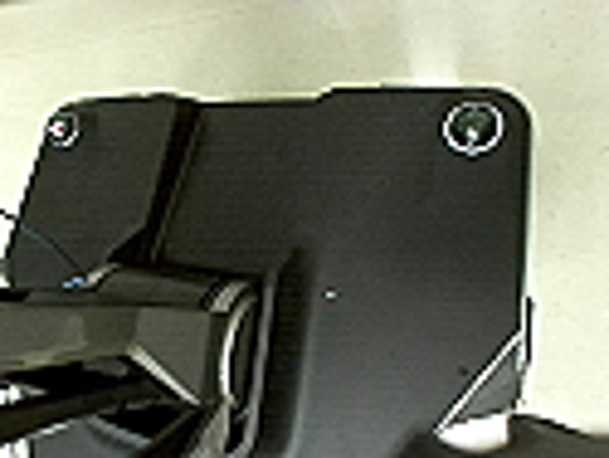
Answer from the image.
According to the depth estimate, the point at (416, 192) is 44.1 cm from the camera.
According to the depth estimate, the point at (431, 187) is 43.8 cm from the camera.
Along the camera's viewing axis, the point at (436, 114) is 45.2 cm out.
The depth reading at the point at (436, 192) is 43.6 cm.
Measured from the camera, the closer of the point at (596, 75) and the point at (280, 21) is the point at (596, 75).
